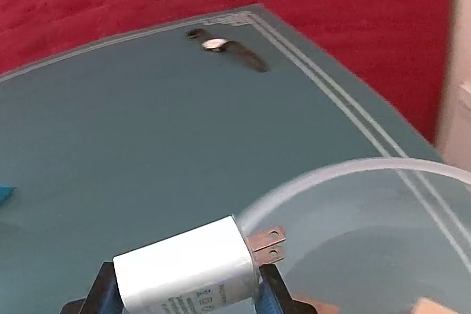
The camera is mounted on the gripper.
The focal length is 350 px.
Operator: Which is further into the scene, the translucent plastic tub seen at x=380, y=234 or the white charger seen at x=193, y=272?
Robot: translucent plastic tub
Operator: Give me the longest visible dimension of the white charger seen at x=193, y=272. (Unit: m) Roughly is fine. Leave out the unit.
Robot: 0.06
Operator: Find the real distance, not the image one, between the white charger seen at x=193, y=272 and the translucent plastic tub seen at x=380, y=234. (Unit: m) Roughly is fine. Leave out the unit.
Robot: 0.15
